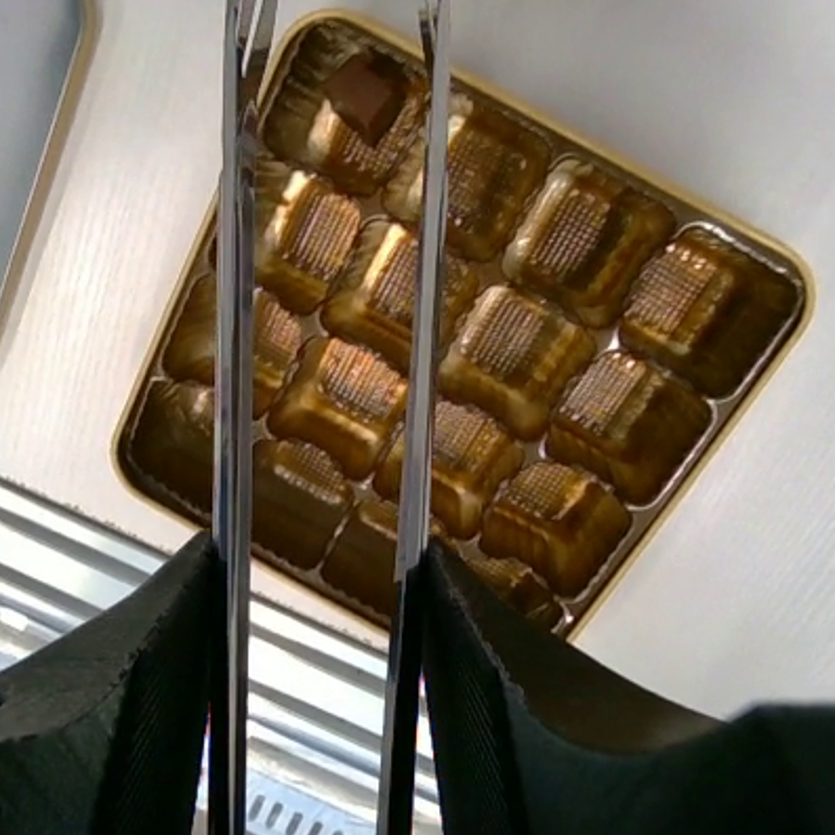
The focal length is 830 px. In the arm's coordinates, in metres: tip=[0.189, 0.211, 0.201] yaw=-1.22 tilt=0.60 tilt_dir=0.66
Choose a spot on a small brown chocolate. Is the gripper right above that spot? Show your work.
Small brown chocolate: at (369, 85)
Going straight down, the gripper lands at: (425, 354)
Error right in the image ≈ -0.017 m
Error up in the image ≈ 0.094 m
Image right, in the arm's axes = (cos(yaw), sin(yaw)) = (cos(-1.22), sin(-1.22)) = (0.344, -0.939)
Image up, in the arm's axes = (-sin(yaw), cos(yaw)) = (0.939, 0.344)
Move = error right × image right + error up × image up = -0.017 × (0.344, -0.939) + 0.094 × (0.939, 0.344) = (0.082, 0.048) m
Target = tip + move = (0.189, 0.211) + (0.082, 0.048) = (0.271, 0.259) m
Length of the move = √(0.082² + 0.048²) = 0.095 m
Lined up (within 0.02 m)? 0.095 ≥ 0.02, so no
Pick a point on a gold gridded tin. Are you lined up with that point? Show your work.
Gold gridded tin: at (617, 316)
Going straight down, the gripper lands at: (425, 354)
Error right in the image ≈ 0.066 m
Error up in the image ≈ 0.023 m
Image right, in the arm's axes = (cos(yaw), sin(yaw)) = (cos(-1.22), sin(-1.22)) = (0.344, -0.939)
Image up, in the arm's axes = (-sin(yaw), cos(yaw)) = (0.939, 0.344)
Move = error right × image right + error up × image up = 0.066 × (0.344, -0.939) + 0.023 × (0.939, 0.344) = (0.044, -0.054) m
Target = tip + move = (0.189, 0.211) + (0.044, -0.054) = (0.233, 0.157) m
Length of the move = √(0.044² + (-0.054)²) = 0.070 m
Lined up (within 0.02 m)? 0.070 ≥ 0.02, so no
